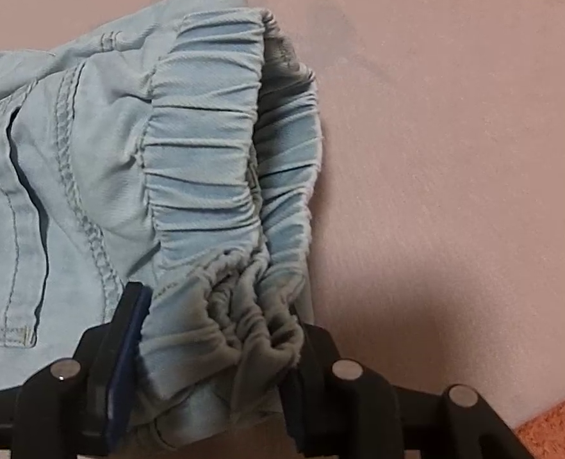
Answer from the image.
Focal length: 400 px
Where along the depth axis is the spot at pixel (182, 383), counting from the camera in cm?
8.3 centimeters
what's the real distance the spot at pixel (123, 58) to the spot at pixel (428, 175)
[cm]
11.9 centimeters
Depth of the spot at pixel (428, 175) from the viewer in cm?
14.7 centimeters
Range to the spot at pixel (175, 57) in cm?
9.4 centimeters
